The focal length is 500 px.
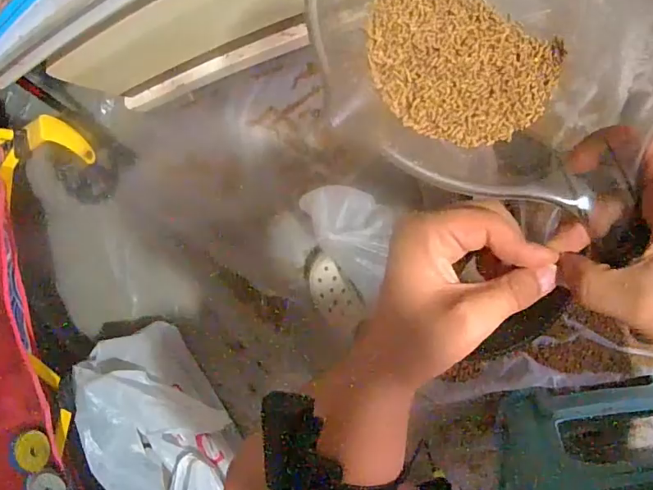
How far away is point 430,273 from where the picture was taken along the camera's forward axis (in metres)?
0.24

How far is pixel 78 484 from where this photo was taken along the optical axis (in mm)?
755

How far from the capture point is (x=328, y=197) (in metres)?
0.66

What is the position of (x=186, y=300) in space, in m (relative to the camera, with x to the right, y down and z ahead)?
(-0.273, 0.108, 0.950)

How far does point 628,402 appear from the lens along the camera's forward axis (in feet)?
1.96

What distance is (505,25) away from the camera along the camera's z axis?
25.4 cm

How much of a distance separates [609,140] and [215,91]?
2.694 ft

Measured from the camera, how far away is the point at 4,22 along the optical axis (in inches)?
20.03

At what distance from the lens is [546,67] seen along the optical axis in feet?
0.83

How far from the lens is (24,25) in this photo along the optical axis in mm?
508

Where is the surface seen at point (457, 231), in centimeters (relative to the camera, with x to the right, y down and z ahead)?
(6.4, -0.6, 24.0)

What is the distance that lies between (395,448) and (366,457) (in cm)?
2.1

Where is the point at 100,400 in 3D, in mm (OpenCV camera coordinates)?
(-414, 280, 819)

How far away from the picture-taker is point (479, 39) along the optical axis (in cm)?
25.2
